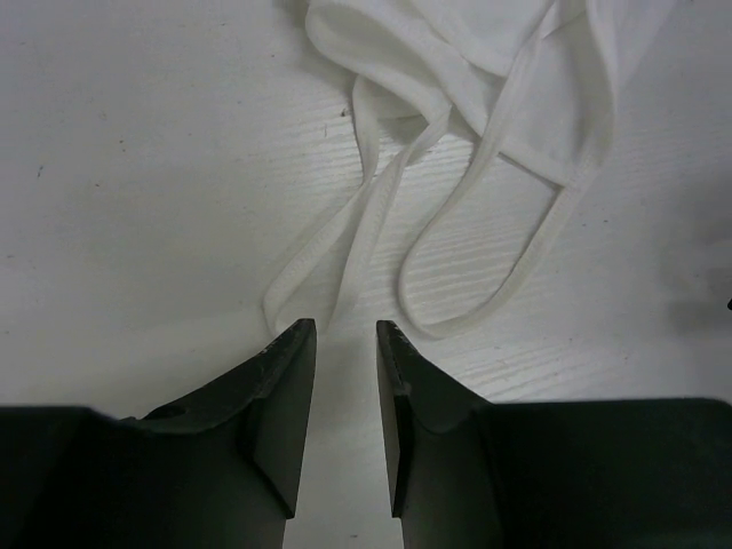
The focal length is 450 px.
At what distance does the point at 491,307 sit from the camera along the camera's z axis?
181 millimetres

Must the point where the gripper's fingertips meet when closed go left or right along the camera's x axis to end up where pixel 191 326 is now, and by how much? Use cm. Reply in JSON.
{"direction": "left", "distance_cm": 5.7}

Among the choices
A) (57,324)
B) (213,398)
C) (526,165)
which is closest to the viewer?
(213,398)

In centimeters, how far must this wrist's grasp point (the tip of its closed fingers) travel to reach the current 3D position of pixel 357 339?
2.5

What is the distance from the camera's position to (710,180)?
19.5cm

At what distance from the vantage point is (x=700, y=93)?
0.19 meters

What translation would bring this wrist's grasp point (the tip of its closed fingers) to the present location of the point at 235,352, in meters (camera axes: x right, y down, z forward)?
(-0.041, 0.010, 0.018)

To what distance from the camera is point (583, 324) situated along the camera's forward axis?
0.19m

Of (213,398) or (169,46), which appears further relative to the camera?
(169,46)

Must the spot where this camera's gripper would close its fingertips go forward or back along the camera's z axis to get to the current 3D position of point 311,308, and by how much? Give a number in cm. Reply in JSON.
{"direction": "forward", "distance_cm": 2.1}

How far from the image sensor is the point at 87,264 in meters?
0.16

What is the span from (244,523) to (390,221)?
12.5 centimetres

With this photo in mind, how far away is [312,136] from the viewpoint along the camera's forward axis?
0.555 feet

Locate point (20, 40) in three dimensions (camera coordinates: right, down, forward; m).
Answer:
(-0.117, -0.084, 0.154)

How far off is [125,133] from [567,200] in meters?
0.17

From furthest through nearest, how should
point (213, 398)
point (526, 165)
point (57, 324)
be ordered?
point (526, 165)
point (57, 324)
point (213, 398)

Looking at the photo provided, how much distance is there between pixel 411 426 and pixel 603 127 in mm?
178

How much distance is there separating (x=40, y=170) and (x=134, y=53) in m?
0.05

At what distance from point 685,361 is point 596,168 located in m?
0.10

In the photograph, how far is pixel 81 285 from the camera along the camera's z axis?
6.25 inches

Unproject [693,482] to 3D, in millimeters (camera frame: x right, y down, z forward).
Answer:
(23, 14, 30)

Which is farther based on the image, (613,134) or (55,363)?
(613,134)

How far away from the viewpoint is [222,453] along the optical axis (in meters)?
0.06

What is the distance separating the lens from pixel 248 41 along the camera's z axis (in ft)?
0.54

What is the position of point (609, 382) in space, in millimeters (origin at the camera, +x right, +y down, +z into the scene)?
(108, 44, 190)

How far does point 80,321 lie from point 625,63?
0.24 meters

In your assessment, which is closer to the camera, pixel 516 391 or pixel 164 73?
pixel 164 73
